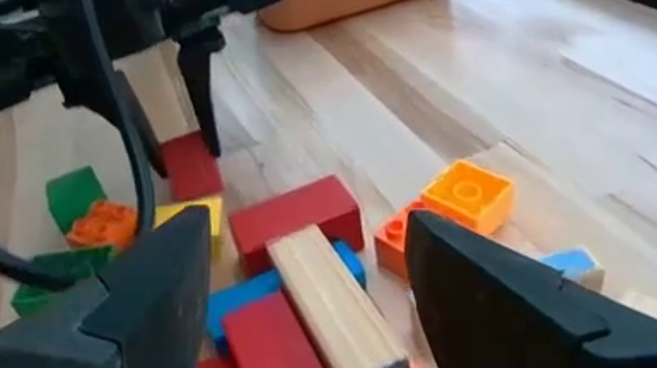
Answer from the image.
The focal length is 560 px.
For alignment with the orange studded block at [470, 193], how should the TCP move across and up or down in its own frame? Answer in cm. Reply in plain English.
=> The sideways and vertical offset from the gripper's axis to the orange studded block at [470, 193] is 9.2 cm right and 6.5 cm down.
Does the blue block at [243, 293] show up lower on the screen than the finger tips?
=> Yes.
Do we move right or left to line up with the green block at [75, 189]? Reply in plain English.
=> Relative to the gripper, the green block at [75, 189] is on the left.
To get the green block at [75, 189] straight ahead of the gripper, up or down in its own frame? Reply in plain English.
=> To aim directly at the green block at [75, 189], the end effector must shift, in its own frame, down.
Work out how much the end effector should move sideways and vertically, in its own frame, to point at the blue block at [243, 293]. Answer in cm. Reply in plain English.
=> The in-plane displacement from the gripper axis to the blue block at [243, 293] amounts to 1.9 cm left and 10.1 cm down.
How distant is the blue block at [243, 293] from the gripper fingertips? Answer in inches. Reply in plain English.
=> The distance from the fingertips to the blue block at [243, 293] is 6.1 in.
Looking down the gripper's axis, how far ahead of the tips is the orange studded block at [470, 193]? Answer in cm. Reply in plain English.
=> The forward distance from the fingertips along the gripper's pointing direction to the orange studded block at [470, 193] is 14.9 cm.
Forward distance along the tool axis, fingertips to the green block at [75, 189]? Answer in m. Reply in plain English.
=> Measured along the approach axis, the fingertips are short of the green block at [75, 189] by 0.201 m.
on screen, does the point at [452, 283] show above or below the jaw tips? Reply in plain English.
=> In the image, the point at [452, 283] is below the jaw tips.
